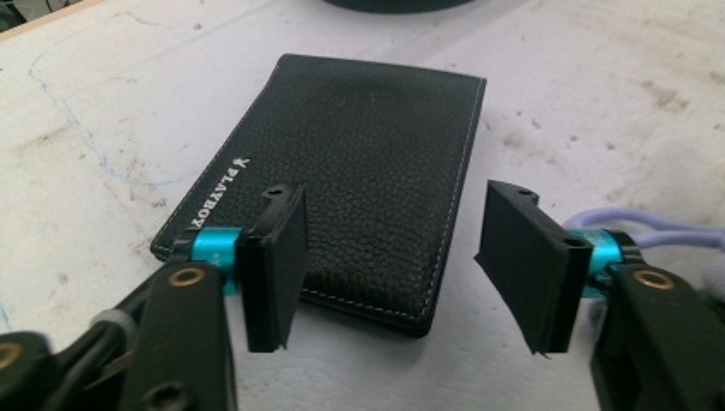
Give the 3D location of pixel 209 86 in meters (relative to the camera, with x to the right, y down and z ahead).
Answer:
(-0.082, -0.064, 0.197)

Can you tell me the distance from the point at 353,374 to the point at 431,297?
32mm

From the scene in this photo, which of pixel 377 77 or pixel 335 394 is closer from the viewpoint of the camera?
pixel 335 394

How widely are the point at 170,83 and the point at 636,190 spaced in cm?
22.7

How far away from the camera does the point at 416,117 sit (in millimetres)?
151

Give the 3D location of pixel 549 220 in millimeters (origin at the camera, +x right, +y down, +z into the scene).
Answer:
(41, 3, 80)

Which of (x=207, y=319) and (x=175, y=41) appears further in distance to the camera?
(x=175, y=41)

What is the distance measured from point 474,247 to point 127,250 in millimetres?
129

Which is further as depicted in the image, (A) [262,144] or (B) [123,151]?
(B) [123,151]

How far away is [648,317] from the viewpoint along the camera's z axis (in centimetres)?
5.7

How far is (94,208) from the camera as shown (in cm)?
15.4

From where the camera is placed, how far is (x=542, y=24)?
0.208m

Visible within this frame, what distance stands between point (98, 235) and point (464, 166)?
0.144 metres

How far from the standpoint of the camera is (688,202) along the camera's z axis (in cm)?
13.4

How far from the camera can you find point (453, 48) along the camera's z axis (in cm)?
20.0

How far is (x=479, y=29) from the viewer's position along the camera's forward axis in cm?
20.9

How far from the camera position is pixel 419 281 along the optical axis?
0.110 m

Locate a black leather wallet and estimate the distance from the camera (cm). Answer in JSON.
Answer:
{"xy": [342, 172], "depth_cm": 13.7}
